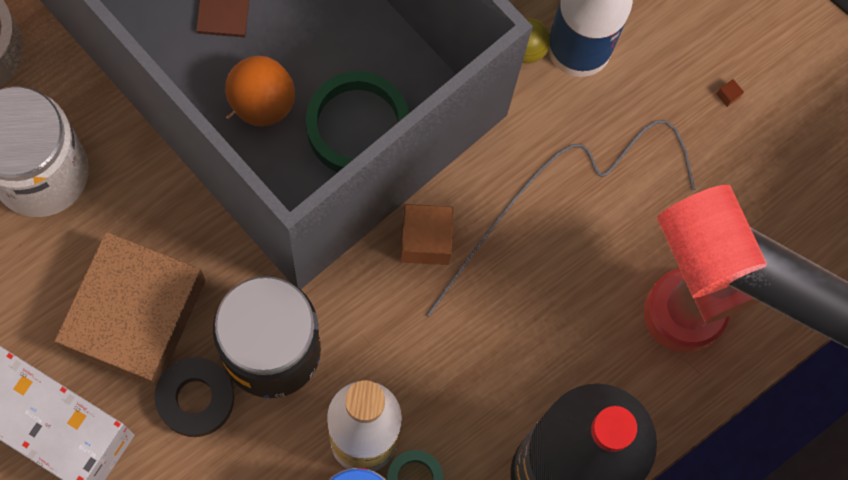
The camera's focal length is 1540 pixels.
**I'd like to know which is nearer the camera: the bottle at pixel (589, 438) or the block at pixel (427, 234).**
the bottle

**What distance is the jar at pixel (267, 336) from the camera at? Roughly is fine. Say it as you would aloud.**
four feet

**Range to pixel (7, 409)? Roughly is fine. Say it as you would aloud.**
four feet

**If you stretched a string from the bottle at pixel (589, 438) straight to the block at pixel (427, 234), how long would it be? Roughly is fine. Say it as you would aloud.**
one foot

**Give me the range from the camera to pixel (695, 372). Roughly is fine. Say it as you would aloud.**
five feet

